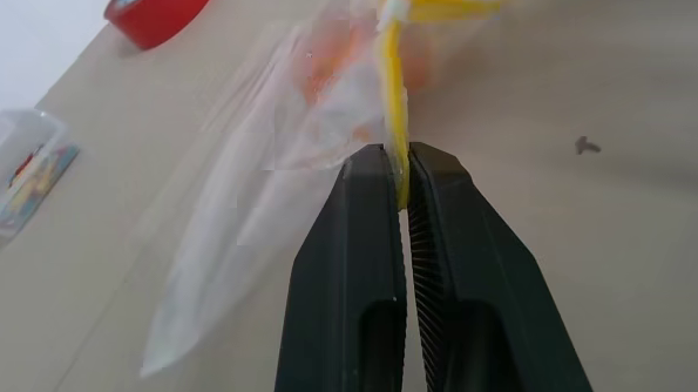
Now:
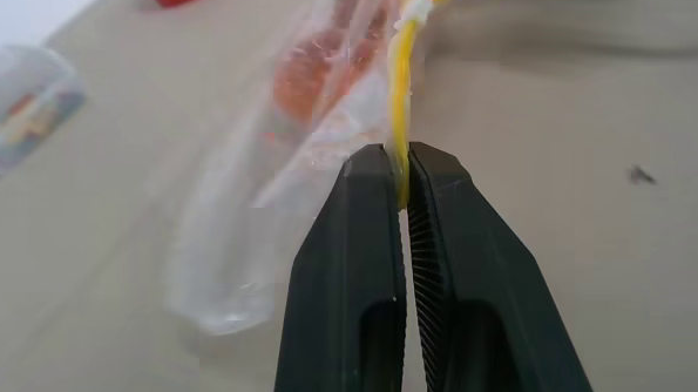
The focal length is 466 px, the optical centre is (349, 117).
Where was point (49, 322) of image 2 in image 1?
[70, 370]
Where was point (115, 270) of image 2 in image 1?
[124, 312]
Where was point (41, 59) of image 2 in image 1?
[34, 120]
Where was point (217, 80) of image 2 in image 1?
[198, 114]
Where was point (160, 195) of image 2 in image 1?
[157, 233]
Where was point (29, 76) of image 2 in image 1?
[27, 138]
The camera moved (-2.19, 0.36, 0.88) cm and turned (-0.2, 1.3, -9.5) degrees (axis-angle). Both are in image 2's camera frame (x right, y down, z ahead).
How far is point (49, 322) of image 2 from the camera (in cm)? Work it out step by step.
In image 1: (70, 370)
Lens distortion: small
Without the rotation = (70, 370) rotated by (0.2, -1.3, 9.5) degrees = (17, 321)
Shift in x = 17 - 49 = -32 px
Pixels from centre = 17 - 349 = -332 px
Depth = (focal length · move right - pixels from centre · move ahead) / shift = (466 · (-2.19) - (-332) · 0.88) / (-32) = (-1020.54 - (-292.16)) / (-32) = -728.38 / (-32) = 22.8 cm
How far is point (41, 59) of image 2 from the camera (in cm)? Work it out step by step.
In image 1: (34, 120)
Lens distortion: small
Without the rotation = (34, 120) rotated by (0.2, -1.3, 9.5) degrees = (22, 65)
Shift in x = 22 - 41 = -19 px
Pixels from centre = 22 - 349 = -327 px
Depth = (focal length · move right - pixels from centre · move ahead) / shift = (466 · (-2.19) - (-327) · 0.88) / (-19) = (-1020.54 - (-287.76)) / (-19) = -732.78 / (-19) = 38.6 cm
